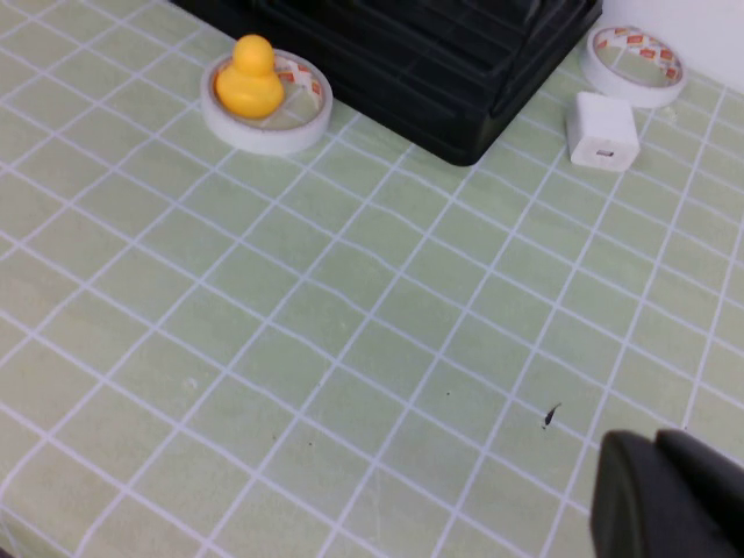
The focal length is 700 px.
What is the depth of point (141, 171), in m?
0.457
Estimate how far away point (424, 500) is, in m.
0.364
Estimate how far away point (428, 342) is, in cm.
42.1
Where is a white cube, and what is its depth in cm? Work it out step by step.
Location: (600, 124)
Edge pixels: (568, 125), (637, 139)
Size in the image = √((637 − 568)² + (139 − 125)²) = 70 px
Real size ≈ 5.1 cm
Depth = focal length × real size / size in the image = 700 × 5.1 / 70 = 51.0 cm
